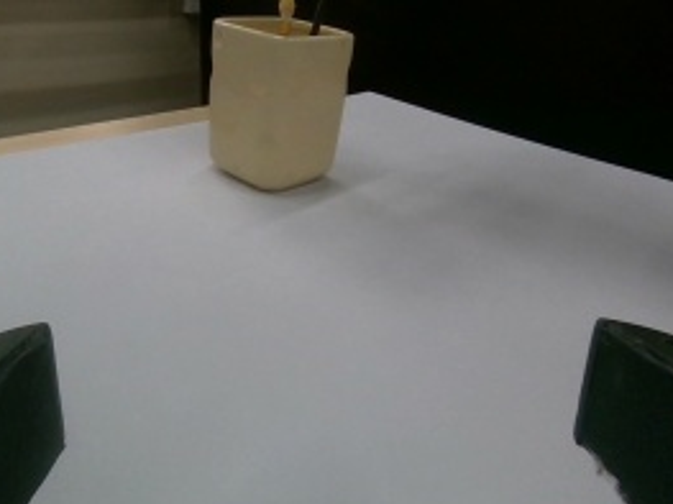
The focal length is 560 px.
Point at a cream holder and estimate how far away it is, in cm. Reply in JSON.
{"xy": [280, 101], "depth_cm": 37.7}
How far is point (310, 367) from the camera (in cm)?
25.7
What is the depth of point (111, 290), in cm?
29.3
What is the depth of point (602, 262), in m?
0.38
